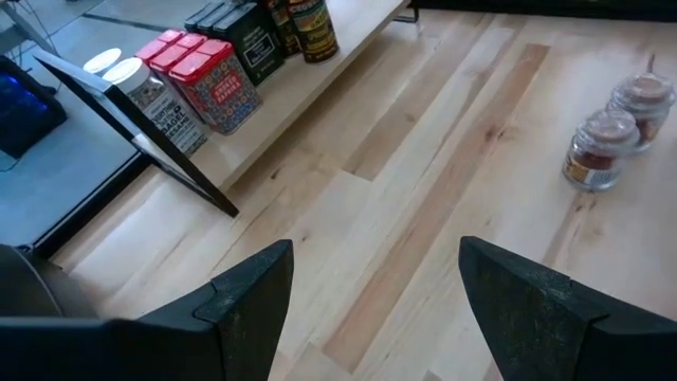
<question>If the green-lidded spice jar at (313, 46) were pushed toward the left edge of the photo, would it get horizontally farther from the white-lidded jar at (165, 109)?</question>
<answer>No.</answer>
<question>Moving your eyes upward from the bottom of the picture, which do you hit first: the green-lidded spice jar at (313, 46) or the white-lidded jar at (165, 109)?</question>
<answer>The white-lidded jar.</answer>
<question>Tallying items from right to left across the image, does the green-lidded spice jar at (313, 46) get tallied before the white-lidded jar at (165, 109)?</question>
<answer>Yes.</answer>
